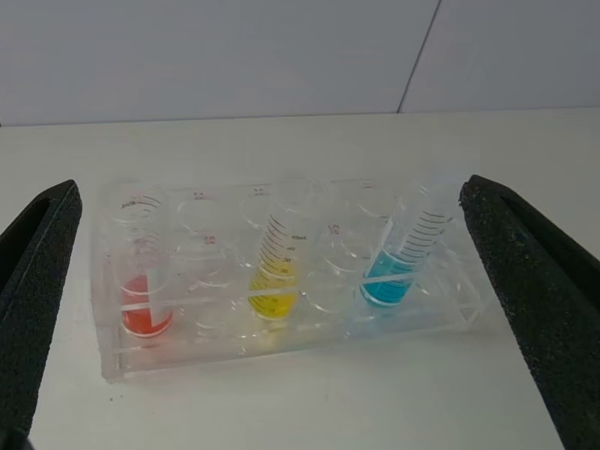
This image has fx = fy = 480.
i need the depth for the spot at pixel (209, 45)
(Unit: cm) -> 41.4 cm
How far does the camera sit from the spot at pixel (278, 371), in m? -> 0.300 m
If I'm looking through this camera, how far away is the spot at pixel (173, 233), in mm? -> 356 mm
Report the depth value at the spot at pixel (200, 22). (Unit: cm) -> 39.7 cm
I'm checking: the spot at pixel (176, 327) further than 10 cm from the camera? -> yes
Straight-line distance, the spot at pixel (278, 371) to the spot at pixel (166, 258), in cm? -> 10.9 cm
